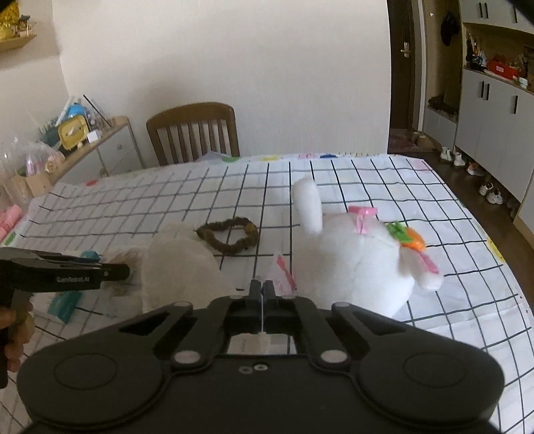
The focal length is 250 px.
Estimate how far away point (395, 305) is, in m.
0.158
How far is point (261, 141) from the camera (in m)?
1.132
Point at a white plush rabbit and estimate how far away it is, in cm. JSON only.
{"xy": [347, 256], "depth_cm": 15.7}
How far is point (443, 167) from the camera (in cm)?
179.7
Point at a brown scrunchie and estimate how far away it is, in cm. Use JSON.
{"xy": [206, 229], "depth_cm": 29.2}
